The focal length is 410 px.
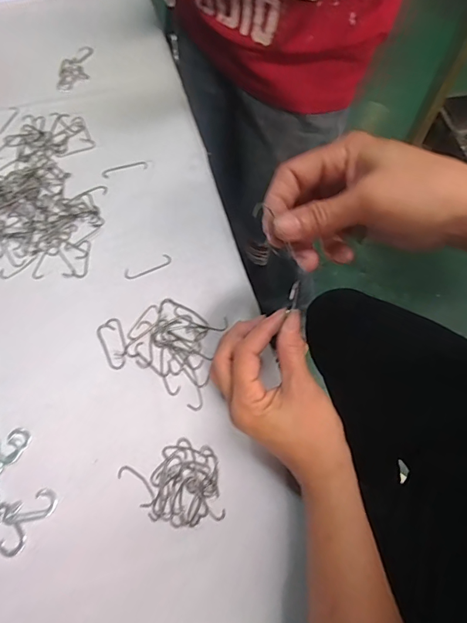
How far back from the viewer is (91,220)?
0.415 metres

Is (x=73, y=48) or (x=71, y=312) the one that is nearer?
(x=71, y=312)

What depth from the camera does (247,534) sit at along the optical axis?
298 mm

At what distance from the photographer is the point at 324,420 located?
0.908 ft

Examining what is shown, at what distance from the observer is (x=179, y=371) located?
13.87 inches

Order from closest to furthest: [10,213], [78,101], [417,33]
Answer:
[10,213] < [78,101] < [417,33]

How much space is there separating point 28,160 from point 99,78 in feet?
0.485

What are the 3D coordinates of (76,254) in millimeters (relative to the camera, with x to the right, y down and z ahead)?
(-152, -56, 400)

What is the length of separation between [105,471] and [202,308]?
15.5 cm

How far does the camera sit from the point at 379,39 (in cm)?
51.7

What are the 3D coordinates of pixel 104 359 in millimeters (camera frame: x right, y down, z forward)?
(-111, 42, 355)

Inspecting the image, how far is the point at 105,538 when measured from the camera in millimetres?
299

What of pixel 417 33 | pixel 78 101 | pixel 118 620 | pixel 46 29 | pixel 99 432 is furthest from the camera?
pixel 417 33

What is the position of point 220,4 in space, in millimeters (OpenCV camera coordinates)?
(-15, -373, 502)

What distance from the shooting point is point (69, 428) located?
0.332 m

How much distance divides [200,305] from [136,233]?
106mm

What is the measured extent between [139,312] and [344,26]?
425 millimetres

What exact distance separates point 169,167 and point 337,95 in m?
0.281

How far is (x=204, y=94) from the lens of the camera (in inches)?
26.57

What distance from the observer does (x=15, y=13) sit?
540 mm

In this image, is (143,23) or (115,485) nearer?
(115,485)

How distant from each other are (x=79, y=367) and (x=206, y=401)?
0.113 metres

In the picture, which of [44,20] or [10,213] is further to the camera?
[44,20]
